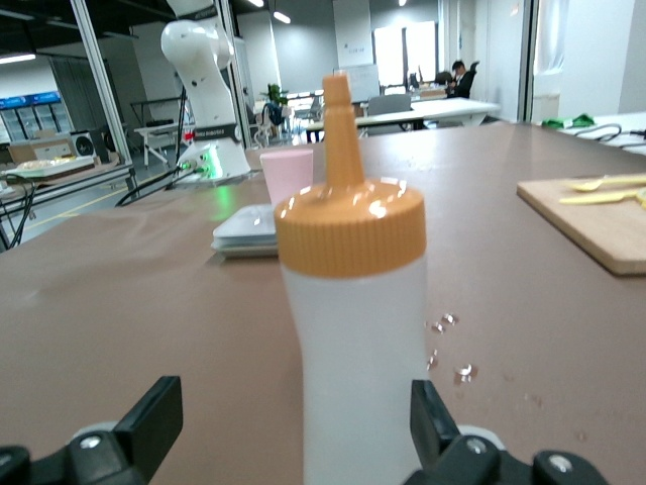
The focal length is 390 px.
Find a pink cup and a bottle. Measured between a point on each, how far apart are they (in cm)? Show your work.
Pink cup: pixel (288, 169), depth ≈ 53.3 cm
Bottle: pixel (350, 232), depth ≈ 9.7 cm
Offset in the image plane ≈ 11.5 cm
Depth offset = 53.3 − 9.7 = 43.6 cm
Total distance = √(offset in the image plane² + depth offset²) = √(11.5² + 43.6²) = 45.1 cm
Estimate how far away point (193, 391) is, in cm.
28.8
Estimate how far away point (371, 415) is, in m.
0.12
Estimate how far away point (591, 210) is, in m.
0.50
